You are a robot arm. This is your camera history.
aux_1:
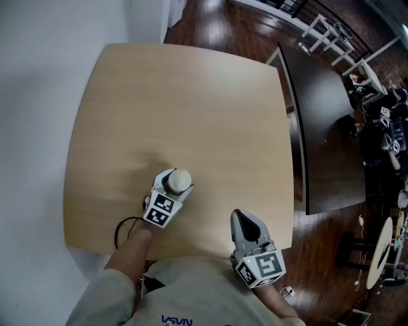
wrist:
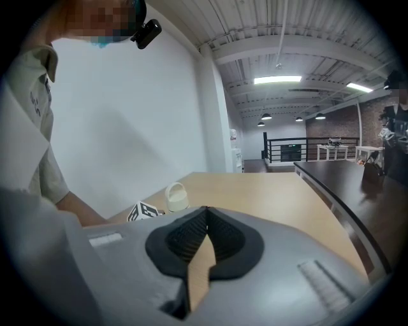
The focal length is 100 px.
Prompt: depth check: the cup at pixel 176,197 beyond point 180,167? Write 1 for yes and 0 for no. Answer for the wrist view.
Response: 0

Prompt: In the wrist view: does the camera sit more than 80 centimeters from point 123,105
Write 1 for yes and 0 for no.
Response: 0

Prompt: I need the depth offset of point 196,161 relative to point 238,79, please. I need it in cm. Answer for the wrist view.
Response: -111.4 centimeters.

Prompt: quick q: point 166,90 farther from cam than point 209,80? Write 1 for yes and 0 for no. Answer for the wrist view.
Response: 0

